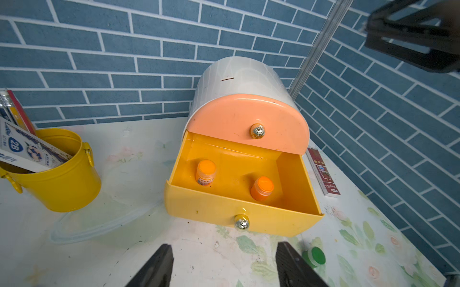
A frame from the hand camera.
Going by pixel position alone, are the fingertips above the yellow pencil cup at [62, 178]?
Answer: No.
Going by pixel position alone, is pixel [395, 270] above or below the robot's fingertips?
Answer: Pixel [395, 270] appears below the robot's fingertips in the camera image.
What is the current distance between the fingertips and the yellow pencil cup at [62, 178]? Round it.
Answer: The yellow pencil cup at [62, 178] sits 30 cm from the gripper's fingertips.
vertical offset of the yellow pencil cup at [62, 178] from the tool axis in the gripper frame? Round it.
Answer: The TCP, moving up or down in gripper coordinates to center on the yellow pencil cup at [62, 178], needs to go 6 cm down.
